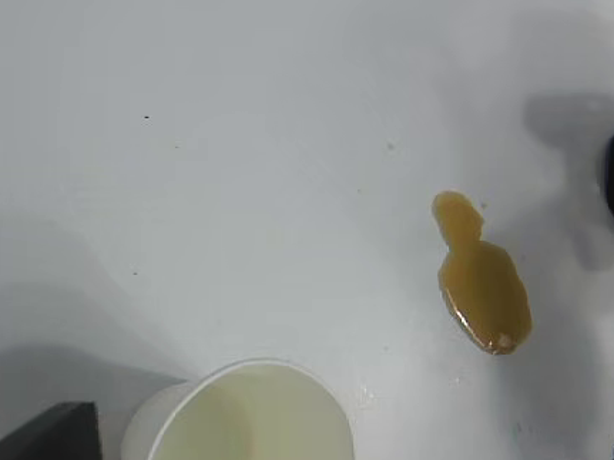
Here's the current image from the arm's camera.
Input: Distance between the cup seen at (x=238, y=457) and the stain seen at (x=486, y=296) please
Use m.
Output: Straight line: 0.148 m.
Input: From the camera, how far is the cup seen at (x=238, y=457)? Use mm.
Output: The depth is 306 mm.
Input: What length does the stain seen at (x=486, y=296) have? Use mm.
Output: My estimate is 90 mm.
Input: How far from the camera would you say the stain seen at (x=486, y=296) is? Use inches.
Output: It's roughly 14.7 in from the lens.
